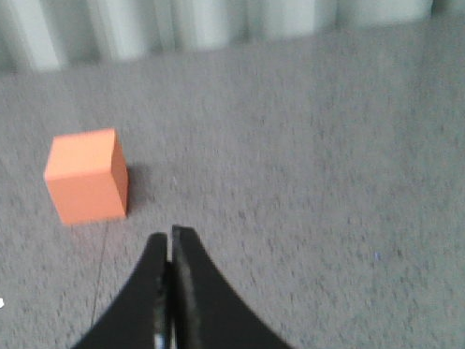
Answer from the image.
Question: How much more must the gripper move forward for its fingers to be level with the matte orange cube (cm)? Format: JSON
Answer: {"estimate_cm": 26.6}

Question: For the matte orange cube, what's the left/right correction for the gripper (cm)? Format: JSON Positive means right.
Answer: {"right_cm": -7.4}

